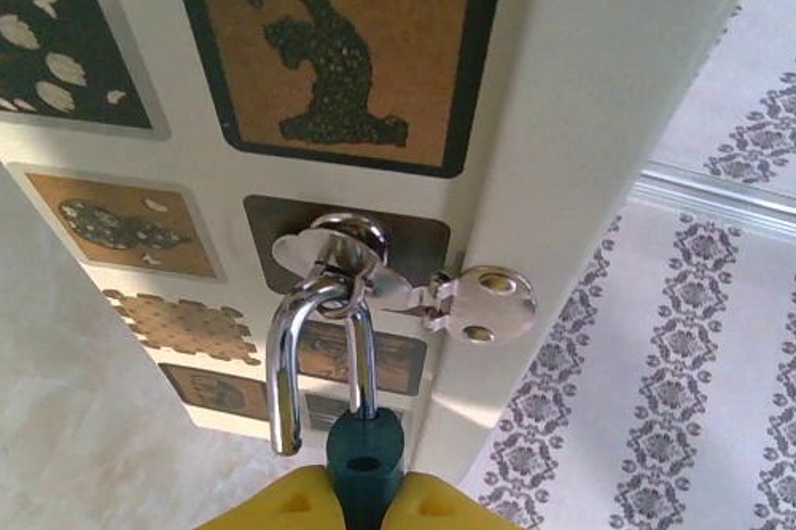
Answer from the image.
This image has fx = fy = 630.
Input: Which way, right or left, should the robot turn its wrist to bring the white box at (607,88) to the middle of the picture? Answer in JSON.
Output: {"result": "right"}
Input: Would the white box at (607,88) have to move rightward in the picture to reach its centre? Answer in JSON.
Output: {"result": "no"}
